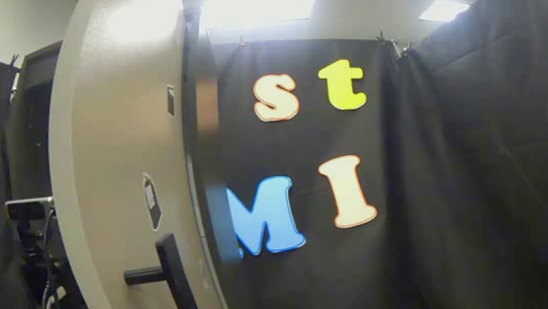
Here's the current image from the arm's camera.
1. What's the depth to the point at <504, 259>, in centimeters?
Around 76.2 cm.
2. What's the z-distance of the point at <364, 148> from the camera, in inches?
Around 53.0 in.
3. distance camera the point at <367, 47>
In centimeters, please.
Around 162.1 cm.
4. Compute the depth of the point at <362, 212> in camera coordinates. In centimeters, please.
Around 121.9 cm.
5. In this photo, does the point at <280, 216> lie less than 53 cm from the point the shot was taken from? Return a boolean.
False
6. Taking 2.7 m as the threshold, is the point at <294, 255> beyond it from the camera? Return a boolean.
False
